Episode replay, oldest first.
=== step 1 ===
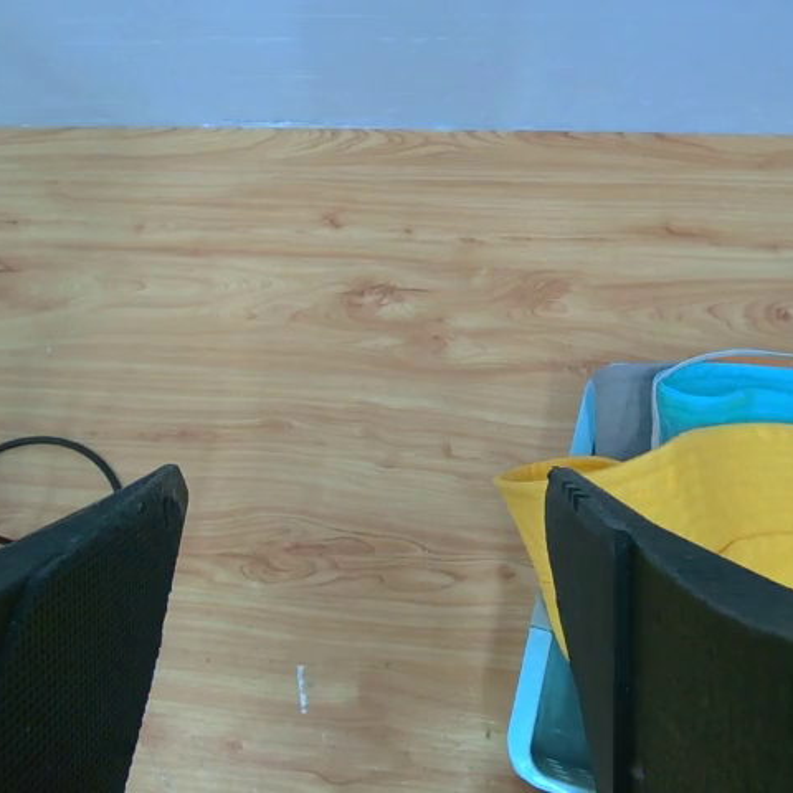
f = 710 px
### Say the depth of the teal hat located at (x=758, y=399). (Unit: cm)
31.5 centimeters

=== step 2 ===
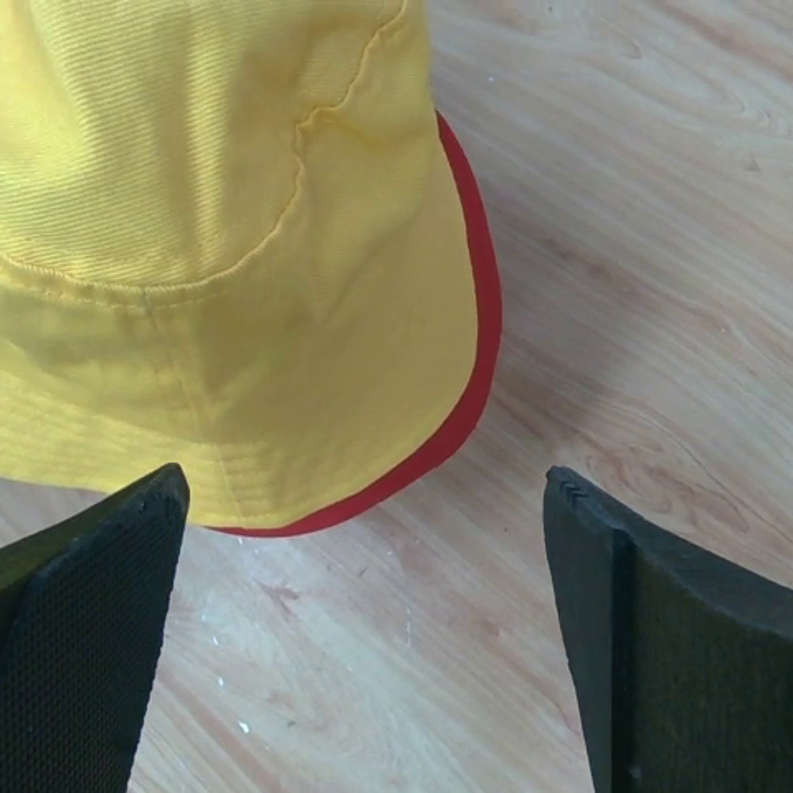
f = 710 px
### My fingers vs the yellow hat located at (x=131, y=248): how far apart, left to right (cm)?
4.2 centimeters to the left

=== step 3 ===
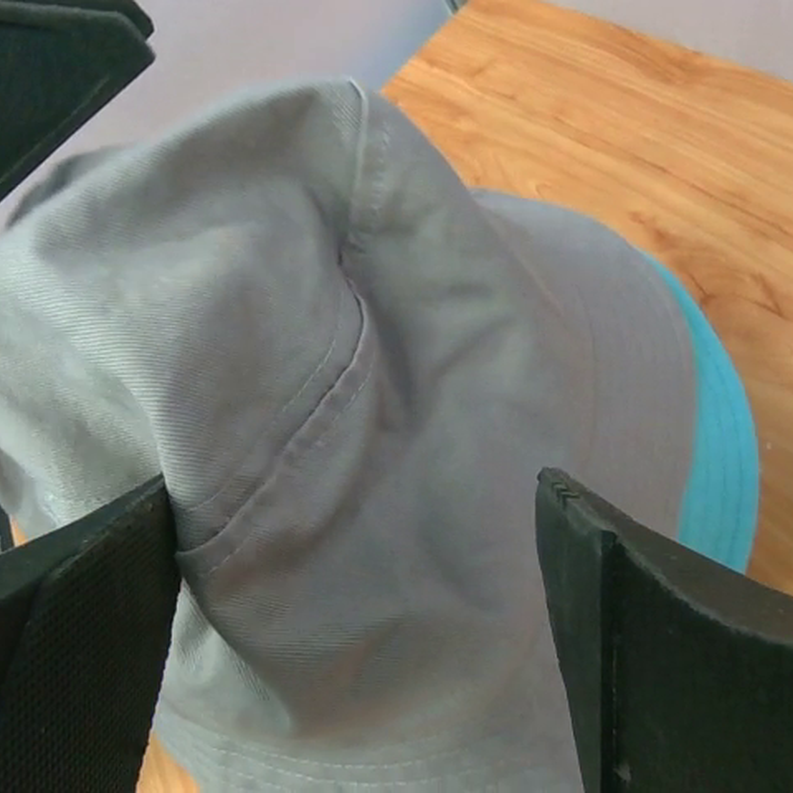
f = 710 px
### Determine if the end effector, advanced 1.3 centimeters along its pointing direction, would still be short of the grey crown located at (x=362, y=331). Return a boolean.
True

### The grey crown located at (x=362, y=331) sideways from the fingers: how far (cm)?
0.1 centimeters to the left

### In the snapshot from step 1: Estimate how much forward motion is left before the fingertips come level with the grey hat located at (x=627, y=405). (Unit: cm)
13.2 centimeters

